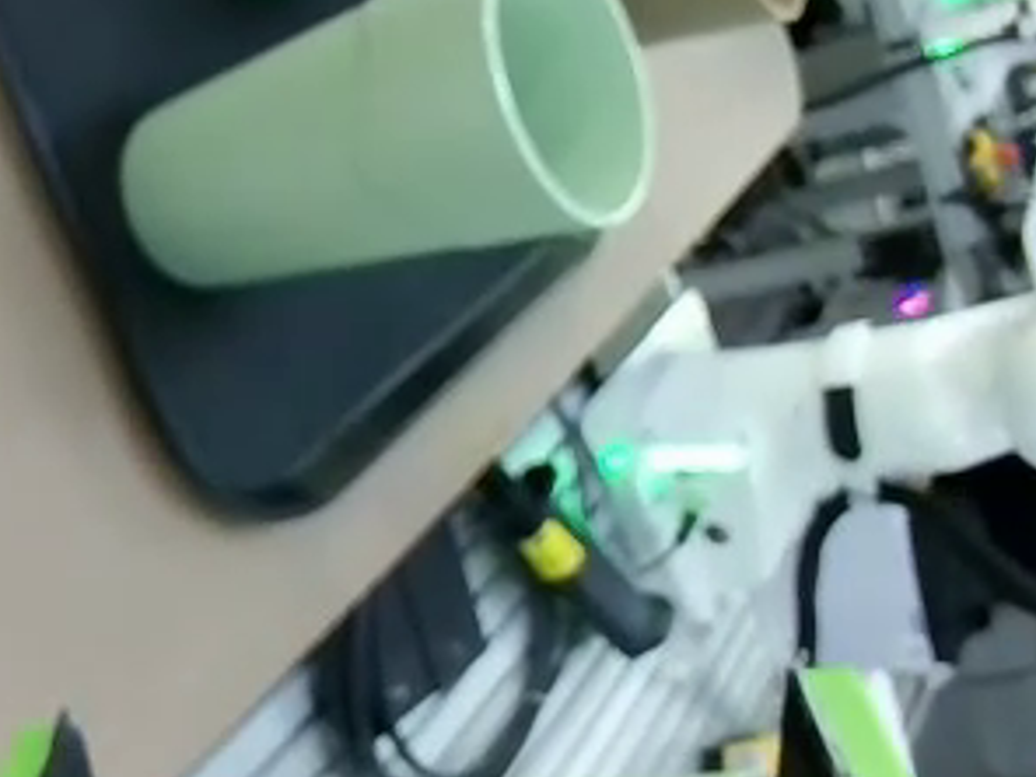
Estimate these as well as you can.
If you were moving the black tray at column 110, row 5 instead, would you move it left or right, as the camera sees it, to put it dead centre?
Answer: right
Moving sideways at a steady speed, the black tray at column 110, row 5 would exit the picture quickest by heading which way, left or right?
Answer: left
